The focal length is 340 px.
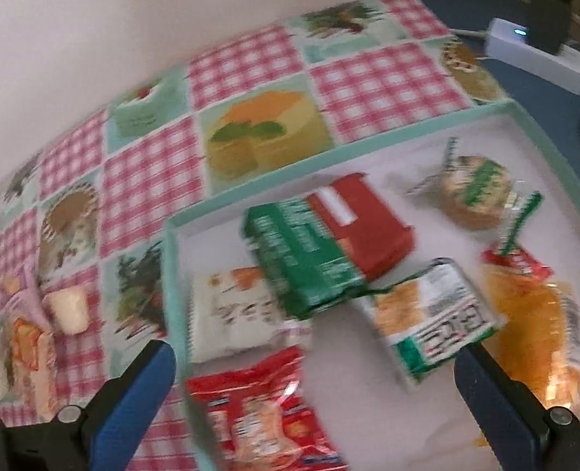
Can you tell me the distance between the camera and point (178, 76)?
13.51 inches

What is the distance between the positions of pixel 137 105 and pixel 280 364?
328 millimetres

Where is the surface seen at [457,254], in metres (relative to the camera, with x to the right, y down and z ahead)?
(0.107, 0.012, 0.197)

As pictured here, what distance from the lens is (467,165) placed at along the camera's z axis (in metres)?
0.199

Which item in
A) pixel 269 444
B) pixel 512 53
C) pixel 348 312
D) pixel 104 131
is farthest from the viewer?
pixel 104 131

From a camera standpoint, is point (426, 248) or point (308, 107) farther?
point (308, 107)

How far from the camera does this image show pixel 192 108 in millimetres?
319

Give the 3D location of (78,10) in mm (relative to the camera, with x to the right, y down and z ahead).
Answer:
(-256, -266, 273)

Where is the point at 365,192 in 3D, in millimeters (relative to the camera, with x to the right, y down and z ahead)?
(47, -27, 205)

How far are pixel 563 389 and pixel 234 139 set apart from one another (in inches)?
11.69

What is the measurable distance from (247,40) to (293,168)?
0.218m

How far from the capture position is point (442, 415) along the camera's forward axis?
15.9 centimetres

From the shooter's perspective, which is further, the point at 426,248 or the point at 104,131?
the point at 104,131

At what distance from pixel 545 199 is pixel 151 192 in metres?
0.329

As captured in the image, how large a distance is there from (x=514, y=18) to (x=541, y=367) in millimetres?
411

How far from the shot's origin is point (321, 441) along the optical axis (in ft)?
0.527

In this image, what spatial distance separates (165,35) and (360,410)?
43.2 cm

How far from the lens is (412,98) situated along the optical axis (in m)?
0.263

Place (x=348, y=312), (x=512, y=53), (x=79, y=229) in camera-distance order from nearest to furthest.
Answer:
(x=348, y=312), (x=512, y=53), (x=79, y=229)

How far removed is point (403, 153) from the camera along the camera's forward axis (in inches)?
9.17

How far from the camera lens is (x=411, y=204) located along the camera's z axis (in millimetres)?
220

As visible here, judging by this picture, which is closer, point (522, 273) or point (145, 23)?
point (522, 273)

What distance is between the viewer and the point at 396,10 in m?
0.312
